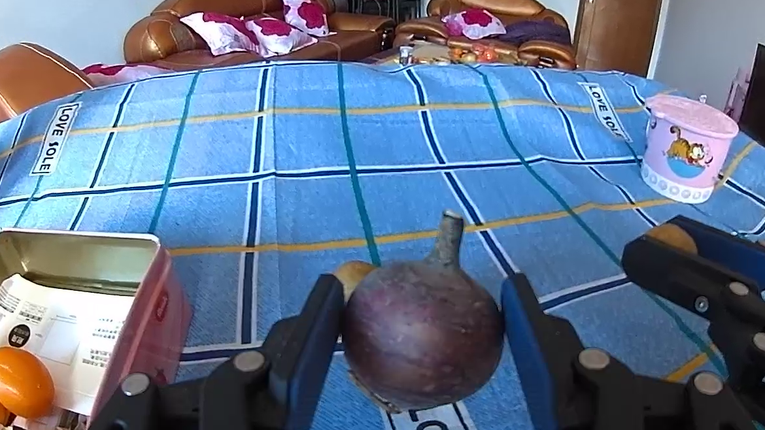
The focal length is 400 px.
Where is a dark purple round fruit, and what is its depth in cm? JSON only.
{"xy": [424, 329], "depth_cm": 9.7}
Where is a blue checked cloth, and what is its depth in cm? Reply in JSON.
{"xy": [267, 173], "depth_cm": 29.5}
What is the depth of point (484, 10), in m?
3.442
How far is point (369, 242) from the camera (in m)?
0.254
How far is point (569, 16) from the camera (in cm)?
366.3
